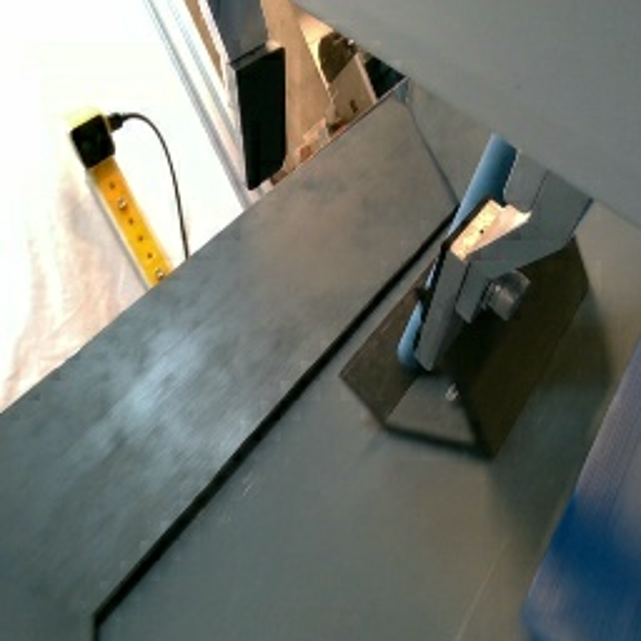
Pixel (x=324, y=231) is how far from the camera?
49.1cm.
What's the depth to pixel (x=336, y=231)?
49.0cm.
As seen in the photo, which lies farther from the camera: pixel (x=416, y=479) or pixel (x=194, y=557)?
Pixel (x=194, y=557).
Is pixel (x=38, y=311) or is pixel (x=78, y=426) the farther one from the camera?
Pixel (x=38, y=311).
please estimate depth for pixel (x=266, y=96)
15.1cm.
